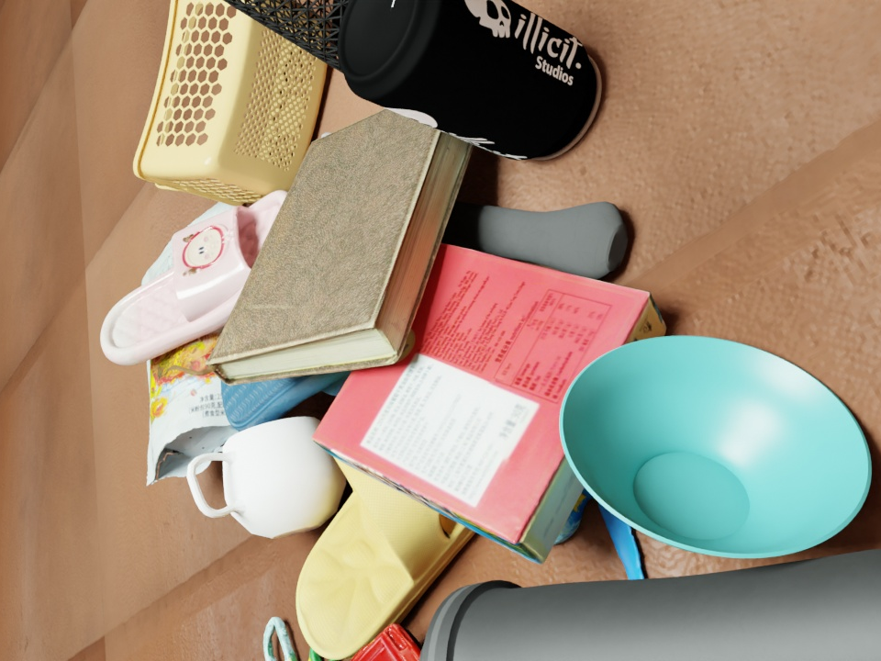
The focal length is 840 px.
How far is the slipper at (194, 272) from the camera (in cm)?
72.2
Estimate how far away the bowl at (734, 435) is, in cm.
37.4
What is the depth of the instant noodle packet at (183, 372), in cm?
77.5
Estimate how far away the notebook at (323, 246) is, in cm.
55.8
